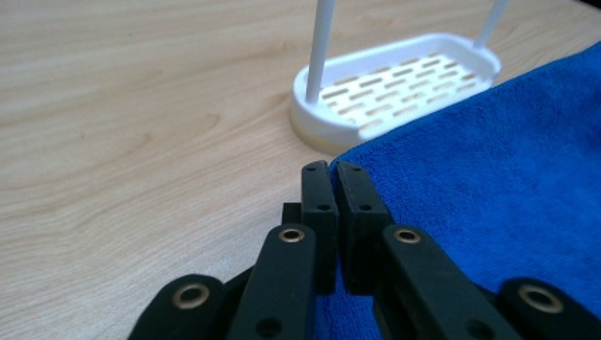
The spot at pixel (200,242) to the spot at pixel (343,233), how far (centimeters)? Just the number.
8.4
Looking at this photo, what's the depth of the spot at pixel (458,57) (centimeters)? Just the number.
24.6
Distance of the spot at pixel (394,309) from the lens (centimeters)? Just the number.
6.8
